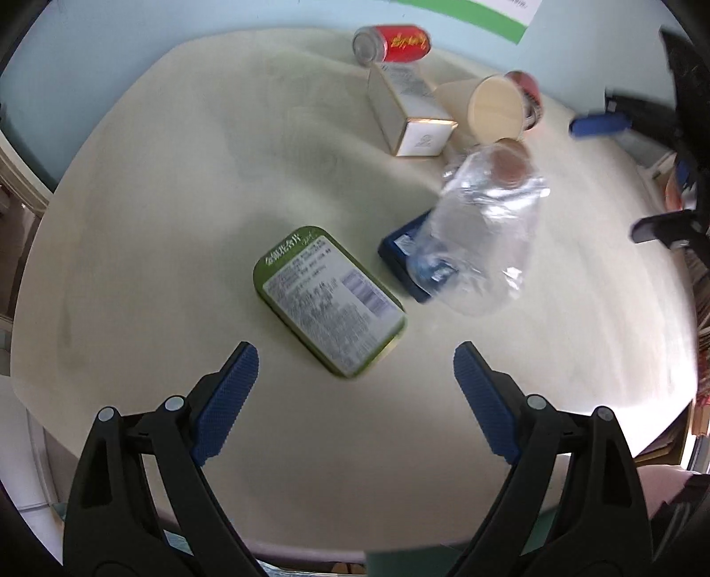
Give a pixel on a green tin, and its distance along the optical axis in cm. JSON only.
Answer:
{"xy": [328, 299], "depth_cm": 16.1}

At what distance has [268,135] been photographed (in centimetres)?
23.3

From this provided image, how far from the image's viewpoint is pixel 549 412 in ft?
0.20

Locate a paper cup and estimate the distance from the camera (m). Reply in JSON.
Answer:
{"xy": [493, 106], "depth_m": 0.188}

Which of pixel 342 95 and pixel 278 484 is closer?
pixel 278 484

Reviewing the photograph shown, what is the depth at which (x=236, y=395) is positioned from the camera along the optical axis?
0.291 ft

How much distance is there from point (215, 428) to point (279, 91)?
0.34 metres

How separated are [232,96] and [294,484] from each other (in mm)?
393

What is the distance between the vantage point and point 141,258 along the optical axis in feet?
0.58

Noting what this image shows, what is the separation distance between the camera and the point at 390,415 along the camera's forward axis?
0.17 metres

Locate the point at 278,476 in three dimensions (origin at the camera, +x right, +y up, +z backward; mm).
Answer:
(-51, -131, -142)

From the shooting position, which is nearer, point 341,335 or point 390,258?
point 341,335

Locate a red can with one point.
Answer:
[394,42]

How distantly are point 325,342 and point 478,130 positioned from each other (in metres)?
0.21

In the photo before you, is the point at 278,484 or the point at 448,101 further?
the point at 448,101

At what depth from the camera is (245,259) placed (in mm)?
190

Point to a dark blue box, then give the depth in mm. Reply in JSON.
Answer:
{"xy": [399, 253], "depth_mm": 181}

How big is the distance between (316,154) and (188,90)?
0.24 metres

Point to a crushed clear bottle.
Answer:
[483,231]

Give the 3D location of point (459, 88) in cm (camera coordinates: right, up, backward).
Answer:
(9.8, 17.9, -19.6)

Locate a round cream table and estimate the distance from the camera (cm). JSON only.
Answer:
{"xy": [155, 213], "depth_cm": 19.2}

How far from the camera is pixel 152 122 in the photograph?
0.23 m

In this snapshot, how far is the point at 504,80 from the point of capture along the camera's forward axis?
0.17 meters
